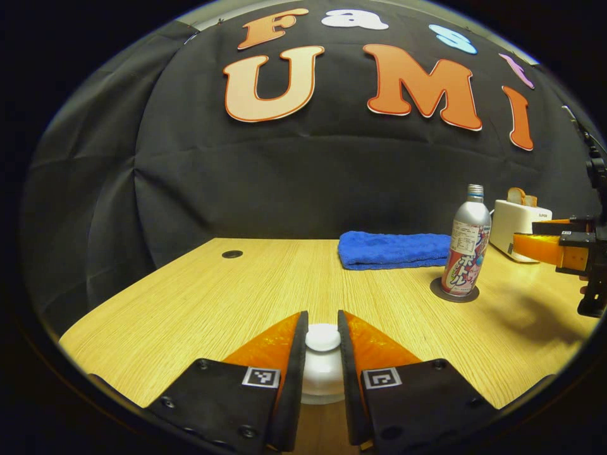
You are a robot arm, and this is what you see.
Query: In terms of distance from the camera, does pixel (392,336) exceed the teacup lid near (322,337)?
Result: yes
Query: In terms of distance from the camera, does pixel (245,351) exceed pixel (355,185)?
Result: no
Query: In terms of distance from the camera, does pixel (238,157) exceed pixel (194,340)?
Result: yes
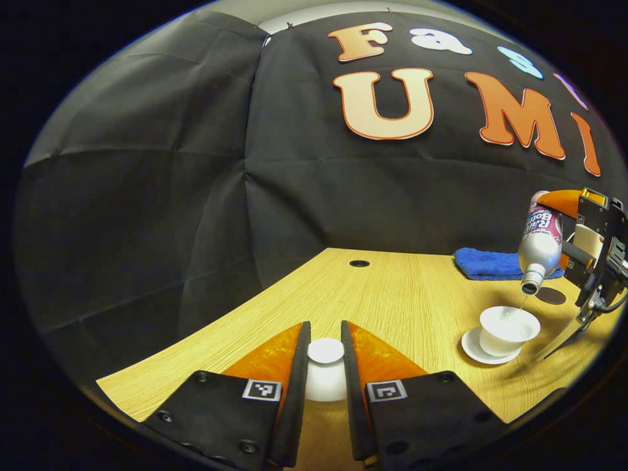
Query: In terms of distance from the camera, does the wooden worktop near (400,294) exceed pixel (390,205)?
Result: no
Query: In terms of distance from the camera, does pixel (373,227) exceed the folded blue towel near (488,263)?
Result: yes
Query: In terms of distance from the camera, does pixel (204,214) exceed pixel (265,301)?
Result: yes
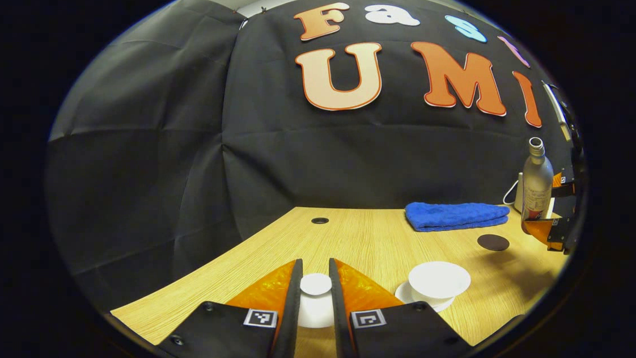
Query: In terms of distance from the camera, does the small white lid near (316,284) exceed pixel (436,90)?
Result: no
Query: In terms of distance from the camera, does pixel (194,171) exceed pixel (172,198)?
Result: yes
